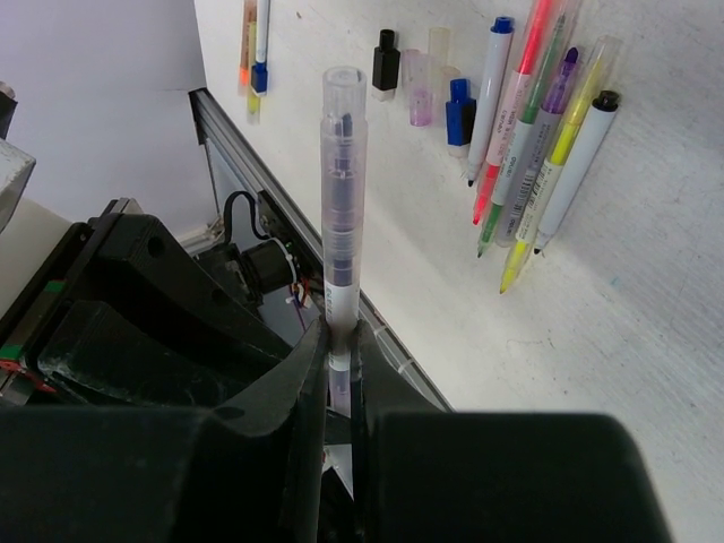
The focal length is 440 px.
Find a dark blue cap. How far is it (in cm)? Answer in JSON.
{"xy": [503, 25], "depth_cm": 19.8}
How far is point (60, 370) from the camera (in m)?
0.120
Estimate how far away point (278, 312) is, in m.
0.796
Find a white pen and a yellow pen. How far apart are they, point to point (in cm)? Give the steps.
White pen: pixel (600, 118), depth ≈ 17.8 cm
Yellow pen: pixel (604, 53), depth ≈ 17.0 cm
Difference across the image ≈ 2.2 cm
Depth difference = 17.8 − 17.0 = 0.8 cm
Distance = √(difference across the image² + depth difference²) = √(2.2² + 0.8²) = 2.3 cm
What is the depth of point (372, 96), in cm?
30.8
